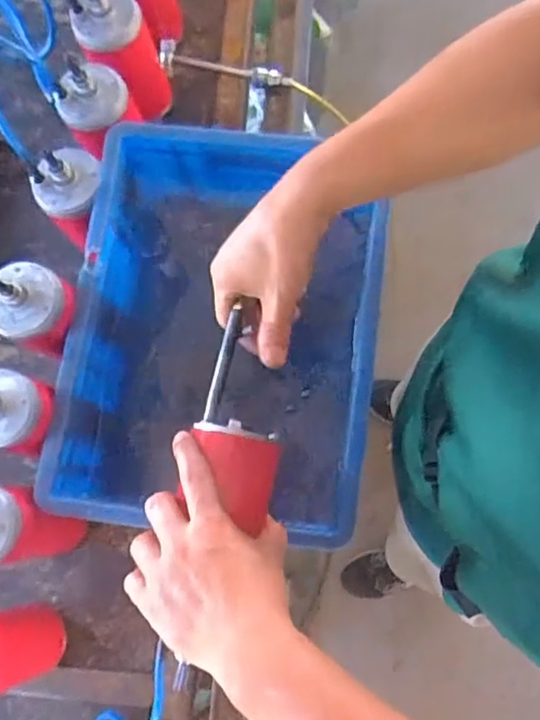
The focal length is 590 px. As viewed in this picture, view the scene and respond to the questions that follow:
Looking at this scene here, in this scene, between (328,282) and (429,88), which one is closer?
(429,88)

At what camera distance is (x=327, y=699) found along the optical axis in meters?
0.344

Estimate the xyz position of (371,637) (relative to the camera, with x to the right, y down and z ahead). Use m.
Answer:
(0.236, 0.643, 1.303)

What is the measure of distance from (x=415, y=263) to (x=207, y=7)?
0.797 m

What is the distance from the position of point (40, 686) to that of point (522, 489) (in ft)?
1.874

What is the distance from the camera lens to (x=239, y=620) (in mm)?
381

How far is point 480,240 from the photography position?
1.469 meters

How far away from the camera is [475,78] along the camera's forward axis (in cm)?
42.6

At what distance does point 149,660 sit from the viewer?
0.634 m

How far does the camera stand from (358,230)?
24.96 inches

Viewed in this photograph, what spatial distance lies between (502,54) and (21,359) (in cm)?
59.5

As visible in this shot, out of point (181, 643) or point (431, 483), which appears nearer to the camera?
point (181, 643)

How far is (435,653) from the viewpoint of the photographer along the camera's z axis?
50.23 inches

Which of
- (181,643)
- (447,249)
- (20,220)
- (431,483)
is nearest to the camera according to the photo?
(181,643)

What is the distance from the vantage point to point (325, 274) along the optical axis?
2.138 ft

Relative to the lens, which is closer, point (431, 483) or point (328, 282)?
point (431, 483)

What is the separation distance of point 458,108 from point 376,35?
1.504 m

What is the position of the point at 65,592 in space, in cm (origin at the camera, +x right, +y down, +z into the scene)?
(-23.1, 26.4, 65.5)

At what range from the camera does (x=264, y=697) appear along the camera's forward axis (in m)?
0.350

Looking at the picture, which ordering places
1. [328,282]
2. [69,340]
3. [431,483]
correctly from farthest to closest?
[328,282] > [69,340] > [431,483]

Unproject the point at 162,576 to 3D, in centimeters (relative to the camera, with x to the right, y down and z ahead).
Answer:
(-7.8, 15.6, 41.5)

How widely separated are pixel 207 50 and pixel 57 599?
735 mm

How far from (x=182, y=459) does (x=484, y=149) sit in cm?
32.8
